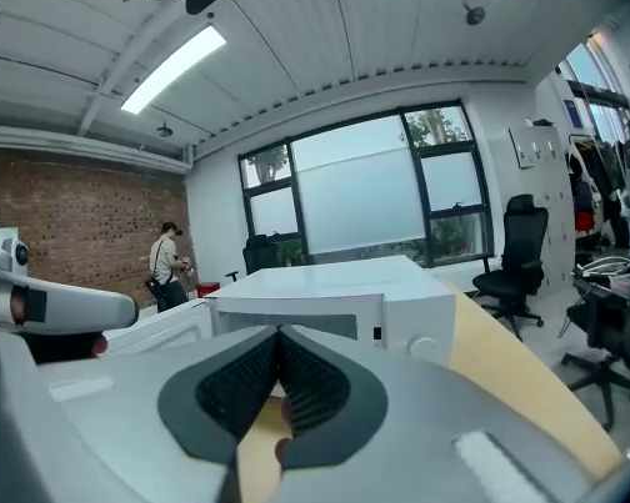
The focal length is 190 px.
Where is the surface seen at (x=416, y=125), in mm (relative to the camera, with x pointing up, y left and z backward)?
(1636, -1413, -2127)

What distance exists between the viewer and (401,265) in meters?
0.41

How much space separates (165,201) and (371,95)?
11.373ft

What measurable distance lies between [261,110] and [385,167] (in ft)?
6.09

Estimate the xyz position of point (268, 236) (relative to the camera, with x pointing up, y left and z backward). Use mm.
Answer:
(235, 735, -2900)

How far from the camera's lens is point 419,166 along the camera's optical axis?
7.200 ft

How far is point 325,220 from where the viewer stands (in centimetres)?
263.9

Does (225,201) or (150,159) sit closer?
(150,159)

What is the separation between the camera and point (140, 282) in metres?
2.00

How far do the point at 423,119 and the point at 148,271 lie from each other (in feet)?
14.59

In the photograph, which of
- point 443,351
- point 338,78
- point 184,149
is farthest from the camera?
point 184,149

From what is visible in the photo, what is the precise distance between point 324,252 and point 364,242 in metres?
0.57

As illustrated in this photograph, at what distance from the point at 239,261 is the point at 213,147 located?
192.1cm

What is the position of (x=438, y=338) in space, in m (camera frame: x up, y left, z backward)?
(-0.123, -0.176, -0.239)

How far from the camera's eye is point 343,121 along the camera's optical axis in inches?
92.32

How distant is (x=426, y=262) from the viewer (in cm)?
236.2

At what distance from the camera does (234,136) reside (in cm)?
236.3

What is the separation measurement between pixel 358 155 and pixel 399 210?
3.003 ft

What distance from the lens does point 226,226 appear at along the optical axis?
284.1cm

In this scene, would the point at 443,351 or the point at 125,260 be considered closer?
the point at 443,351

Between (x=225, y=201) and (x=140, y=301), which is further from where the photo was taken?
(x=225, y=201)

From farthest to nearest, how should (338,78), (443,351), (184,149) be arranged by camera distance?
1. (184,149)
2. (338,78)
3. (443,351)

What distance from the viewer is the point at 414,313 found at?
0.24 metres
